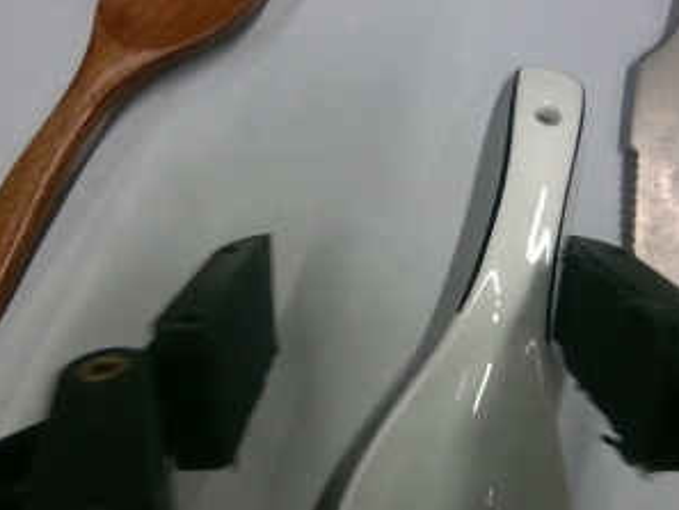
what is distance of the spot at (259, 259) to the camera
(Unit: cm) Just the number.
8.8
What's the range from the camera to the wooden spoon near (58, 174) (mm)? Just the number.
116
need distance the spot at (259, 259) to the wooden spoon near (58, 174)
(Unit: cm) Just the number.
5.9
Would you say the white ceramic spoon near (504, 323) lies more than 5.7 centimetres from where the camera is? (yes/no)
Yes
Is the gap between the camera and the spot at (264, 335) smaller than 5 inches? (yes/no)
Yes
